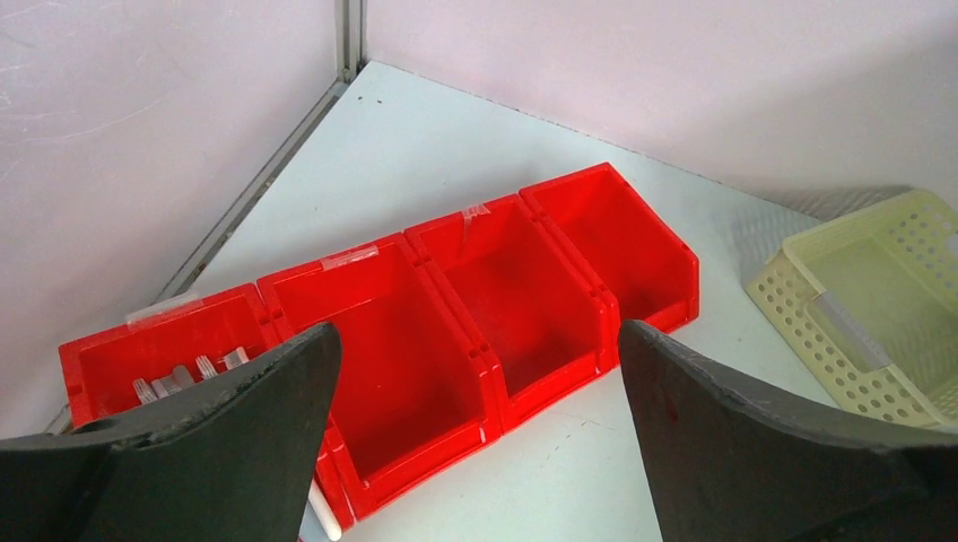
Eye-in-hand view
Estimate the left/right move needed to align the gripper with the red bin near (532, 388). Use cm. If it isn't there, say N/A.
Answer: 4.2 to the right
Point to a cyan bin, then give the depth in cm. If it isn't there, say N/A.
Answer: N/A
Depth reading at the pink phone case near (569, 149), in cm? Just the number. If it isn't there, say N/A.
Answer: N/A
